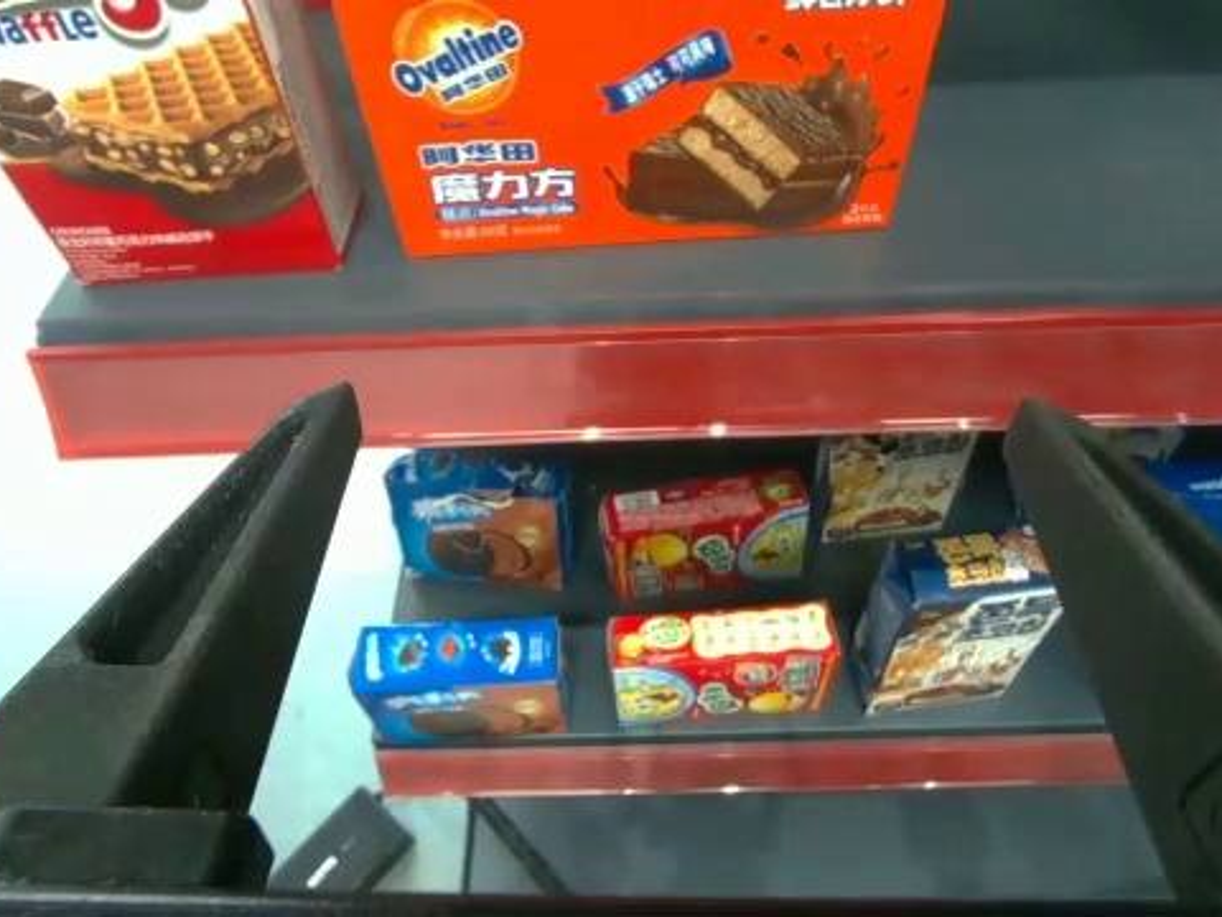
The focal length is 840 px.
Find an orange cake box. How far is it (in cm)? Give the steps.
Pixel: (642, 115)
Endpoints: (370, 128), (915, 128)
Apparent size = 915 − 370 = 545 px
True size ≈ 15.8 cm
Depth = focal length × true size ÷ apparent size = 840 × 15.8 ÷ 545 = 24.4 cm
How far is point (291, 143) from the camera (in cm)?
24.1
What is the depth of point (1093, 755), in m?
0.524
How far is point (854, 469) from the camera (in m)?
0.551
